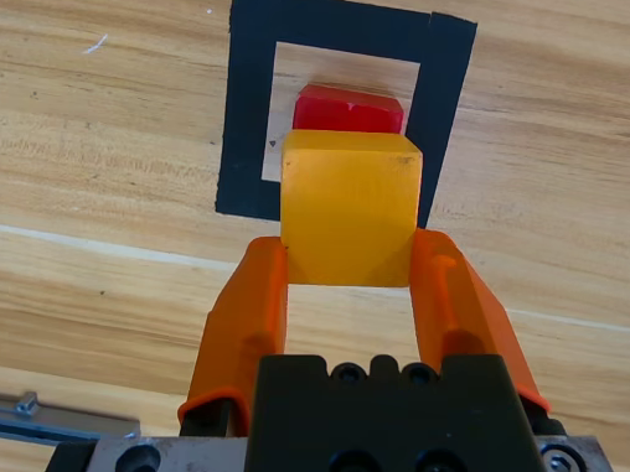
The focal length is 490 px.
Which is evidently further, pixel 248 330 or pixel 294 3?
pixel 294 3

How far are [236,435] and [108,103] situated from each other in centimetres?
18.2

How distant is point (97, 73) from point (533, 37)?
0.623 feet

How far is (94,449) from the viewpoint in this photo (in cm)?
8.0

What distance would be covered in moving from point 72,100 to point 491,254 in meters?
0.21

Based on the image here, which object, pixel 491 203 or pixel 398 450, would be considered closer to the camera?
pixel 398 450

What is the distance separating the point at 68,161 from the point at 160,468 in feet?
0.65

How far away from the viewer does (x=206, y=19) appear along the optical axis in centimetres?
20.4

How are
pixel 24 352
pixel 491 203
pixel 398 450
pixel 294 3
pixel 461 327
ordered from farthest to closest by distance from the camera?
pixel 24 352 → pixel 491 203 → pixel 294 3 → pixel 461 327 → pixel 398 450

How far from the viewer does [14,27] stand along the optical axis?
0.694ft

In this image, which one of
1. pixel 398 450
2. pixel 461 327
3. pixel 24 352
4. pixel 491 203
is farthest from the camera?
pixel 24 352

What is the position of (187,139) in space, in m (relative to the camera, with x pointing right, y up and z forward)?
(-0.059, 0.045, 0.226)

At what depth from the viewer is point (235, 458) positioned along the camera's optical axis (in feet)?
0.26

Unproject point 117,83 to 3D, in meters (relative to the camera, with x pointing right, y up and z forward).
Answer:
(-0.089, 0.069, 0.218)

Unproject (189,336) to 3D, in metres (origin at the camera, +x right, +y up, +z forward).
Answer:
(-0.069, -0.055, 0.269)

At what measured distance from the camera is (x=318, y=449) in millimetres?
69

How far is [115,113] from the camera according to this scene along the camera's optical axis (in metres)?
0.22

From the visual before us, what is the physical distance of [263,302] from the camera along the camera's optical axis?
0.11 metres

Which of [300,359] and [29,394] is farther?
[29,394]

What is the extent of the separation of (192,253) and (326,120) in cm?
10.7

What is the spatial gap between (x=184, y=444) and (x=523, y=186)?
0.633ft

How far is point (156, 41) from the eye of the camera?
209 mm

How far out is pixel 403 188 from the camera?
0.14 m
